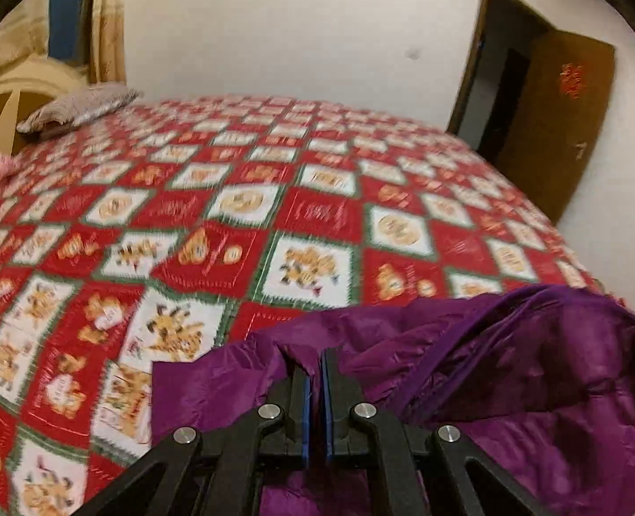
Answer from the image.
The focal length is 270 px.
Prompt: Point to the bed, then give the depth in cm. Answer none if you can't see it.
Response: <309, 210>, 31.9 cm

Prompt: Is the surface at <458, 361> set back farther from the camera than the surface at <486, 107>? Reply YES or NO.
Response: NO

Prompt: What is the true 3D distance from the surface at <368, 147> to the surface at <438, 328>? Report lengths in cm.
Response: around 54.5 cm

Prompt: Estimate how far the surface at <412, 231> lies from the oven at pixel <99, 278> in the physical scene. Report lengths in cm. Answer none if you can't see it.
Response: none

